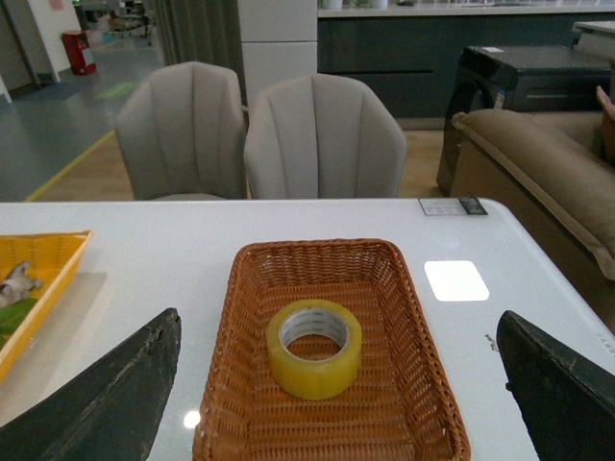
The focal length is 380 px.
From where the picture was taken, the basket located at (x=245, y=385) is about 432 millimeters away.
For the surface at (x=324, y=79) versus the surface at (x=158, y=86), the deeper object is the surface at (x=158, y=86).
From the viewpoint of this photo, the surface at (x=504, y=277) is 642 millimeters away.
From where the picture was taken, the surface at (x=38, y=307) is about 483 millimeters away.
Measured from the camera, the closer of the surface at (x=61, y=346) and the surface at (x=310, y=194) is the surface at (x=61, y=346).
